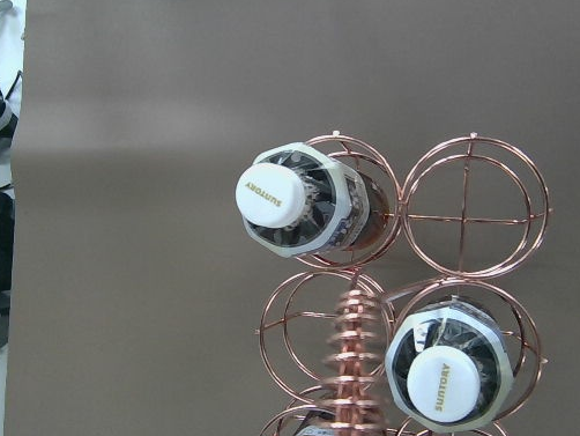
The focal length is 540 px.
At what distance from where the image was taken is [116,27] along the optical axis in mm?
545

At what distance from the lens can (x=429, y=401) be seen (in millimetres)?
270

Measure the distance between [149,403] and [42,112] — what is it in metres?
0.312

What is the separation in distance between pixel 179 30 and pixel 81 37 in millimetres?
104

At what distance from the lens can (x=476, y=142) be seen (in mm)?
484

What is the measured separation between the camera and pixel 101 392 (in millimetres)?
535

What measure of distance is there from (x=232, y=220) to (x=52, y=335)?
0.221 m

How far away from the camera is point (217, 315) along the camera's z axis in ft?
1.700

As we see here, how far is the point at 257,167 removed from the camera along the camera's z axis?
0.944ft

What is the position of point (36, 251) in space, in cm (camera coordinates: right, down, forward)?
(-25.9, 3.4, 55.2)

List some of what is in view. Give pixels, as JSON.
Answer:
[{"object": "basket", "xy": [352, 381]}]

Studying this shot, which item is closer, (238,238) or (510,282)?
(510,282)

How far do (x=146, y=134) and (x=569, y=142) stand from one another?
394 mm

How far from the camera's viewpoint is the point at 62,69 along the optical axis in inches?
21.74

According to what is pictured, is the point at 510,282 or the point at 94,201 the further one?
the point at 94,201

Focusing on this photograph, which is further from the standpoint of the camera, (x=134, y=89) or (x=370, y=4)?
(x=134, y=89)

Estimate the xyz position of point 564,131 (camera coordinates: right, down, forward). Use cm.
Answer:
(24.2, -7.6, 47.1)

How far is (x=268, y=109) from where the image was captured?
51.7cm
